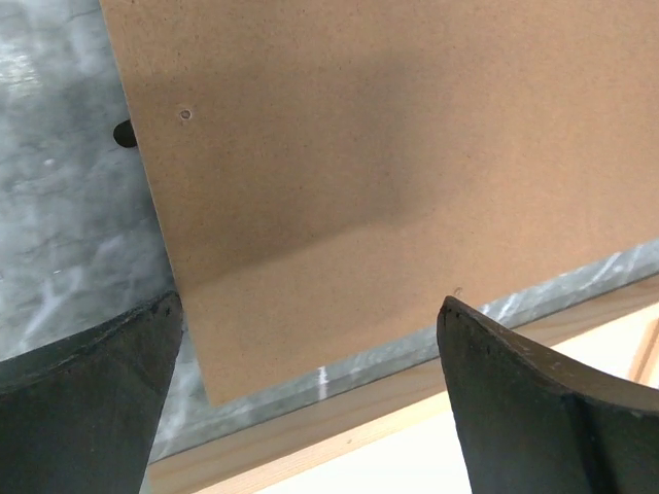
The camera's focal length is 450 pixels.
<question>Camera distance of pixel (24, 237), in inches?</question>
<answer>I'd say 4.8 inches.</answer>
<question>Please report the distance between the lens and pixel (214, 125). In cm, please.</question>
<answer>Estimated at 12.9 centimeters.</answer>
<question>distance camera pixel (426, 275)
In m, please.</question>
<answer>That's 0.191 meters.</answer>
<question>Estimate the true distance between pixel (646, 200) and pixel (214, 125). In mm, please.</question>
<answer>I get 236 millimeters.</answer>
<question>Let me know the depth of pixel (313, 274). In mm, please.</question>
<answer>Roughly 166 millimeters.</answer>
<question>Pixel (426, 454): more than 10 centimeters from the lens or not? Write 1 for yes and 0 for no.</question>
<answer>1</answer>
